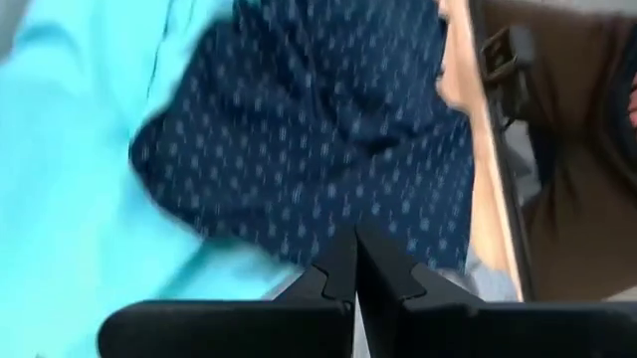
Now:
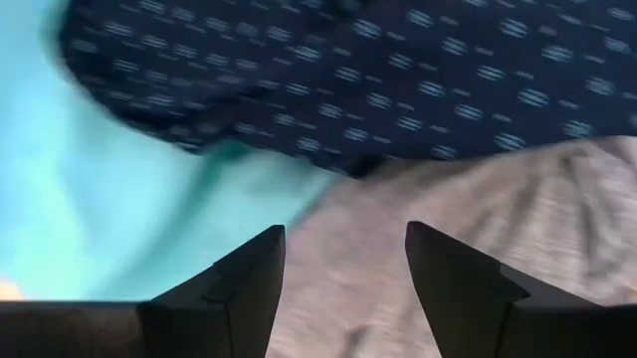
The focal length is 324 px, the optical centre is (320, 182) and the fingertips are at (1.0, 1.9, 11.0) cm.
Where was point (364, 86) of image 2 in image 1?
[326, 220]
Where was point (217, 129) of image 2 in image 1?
[223, 227]
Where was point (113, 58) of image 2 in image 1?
[166, 169]
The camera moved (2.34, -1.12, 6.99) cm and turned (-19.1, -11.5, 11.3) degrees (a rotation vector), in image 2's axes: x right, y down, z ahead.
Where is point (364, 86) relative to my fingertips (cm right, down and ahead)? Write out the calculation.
Same point in image 1: (326, 220)
Lens distortion: small
Corrected for the turn = (326, 220) rotated by (19.1, 11.5, -11.3) degrees = (390, 102)
Disparity in x = 390 - 364 = 26 px
Pixels from centre = 390 - 320 = 70 px
Depth = (focal length × move right - pixels from centre × move ahead) / disparity = (324 × 2.34 - 70 × 6.99) / 26 = (758.16 - 489.3) / 26 = 268.86 / 26 = 10.3 cm
Right of the camera = (x - centre x) × depth / focal length = (364 - 320) × 10.3 / 324 = 1.4 cm
Down from the camera = (y - centre y) × depth / focal length = (86 - 182) × 10.3 / 324 = -3.1 cm
From the fingertips = (right, down, depth) - fingertips = (1.4, -3.1, 10.3) - (1.0, 1.9, 11.0) = (0.4, -5.0, -0.7) cm
Between the fingers? no
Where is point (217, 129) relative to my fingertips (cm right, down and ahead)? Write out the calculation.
Same point in image 1: (223, 227)
Lens distortion: small
Corrected for the turn = (223, 227) rotated by (19.1, 11.5, -11.3) degrees = (290, 130)
Disparity in x = 290 - 217 = 73 px
Pixels from centre = 290 - 320 = -30 px
Depth = (focal length × move right - pixels from centre × move ahead) / disparity = (324 × 2.34 - (-30) × 6.99) / 73 = (758.16 - (-209.7)) / 73 = 967.86 / 73 = 13.3 cm
Right of the camera = (x - centre x) × depth / focal length = (217 - 320) × 13.3 / 324 = -4.2 cm
Down from the camera = (y - centre y) × depth / focal length = (129 - 182) × 13.3 / 324 = -2.2 cm
From the fingertips = (right, down, depth) - fingertips = (-4.2, -2.2, 13.3) - (1.0, 1.9, 11.0) = (-5.2, -4.1, 2.3) cm
Between the fingers? no
